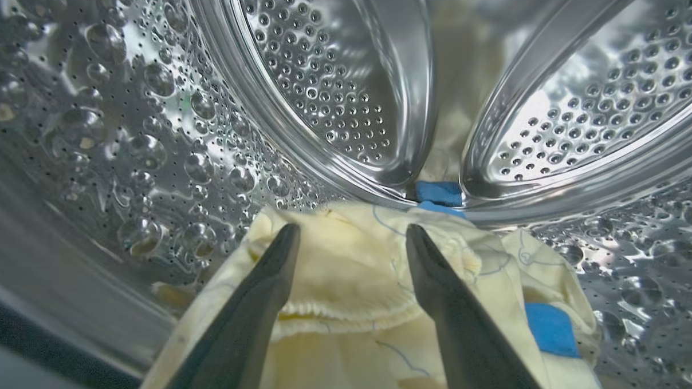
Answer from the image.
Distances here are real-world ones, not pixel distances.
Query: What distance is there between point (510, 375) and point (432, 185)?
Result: 272 mm
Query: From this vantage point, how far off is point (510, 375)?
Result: The depth is 52 mm.
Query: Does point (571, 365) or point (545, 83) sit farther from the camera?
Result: Point (545, 83) is deeper.
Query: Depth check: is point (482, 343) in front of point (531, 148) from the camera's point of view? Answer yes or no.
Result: yes
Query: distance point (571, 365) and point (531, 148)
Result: That's roughly 193 mm.
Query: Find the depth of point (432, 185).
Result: I'd estimate 312 mm.
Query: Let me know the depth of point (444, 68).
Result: Somewhere near 244 mm.
